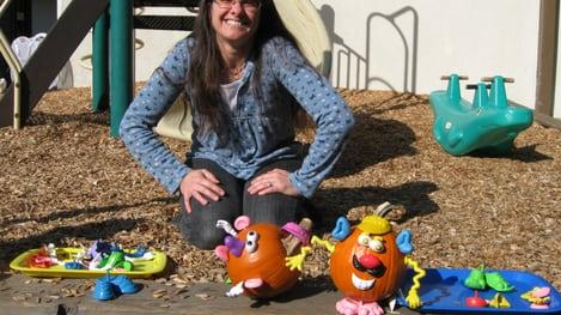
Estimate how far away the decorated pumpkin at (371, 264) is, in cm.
207.0
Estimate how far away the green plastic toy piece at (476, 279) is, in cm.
235.0
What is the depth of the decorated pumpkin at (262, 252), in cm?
216.4
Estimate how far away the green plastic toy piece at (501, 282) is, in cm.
236.3
